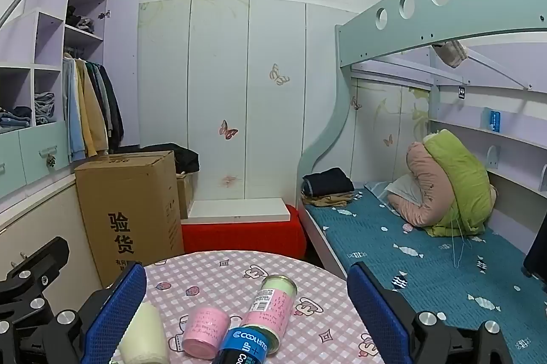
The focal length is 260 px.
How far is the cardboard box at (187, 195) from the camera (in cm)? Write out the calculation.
Physical span ~ 23.7 cm
Edges: (186, 173), (189, 210)
Span in the image = sqrt((189 - 186)**2 + (210 - 173)**2) = 37 px
Distance from the camera = focal length * physical span / span in the image = 260 * 23.7 / 37 = 166.5 cm
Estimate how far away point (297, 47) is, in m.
1.563
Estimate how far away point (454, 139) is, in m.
1.193
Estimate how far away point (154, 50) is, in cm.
152.1
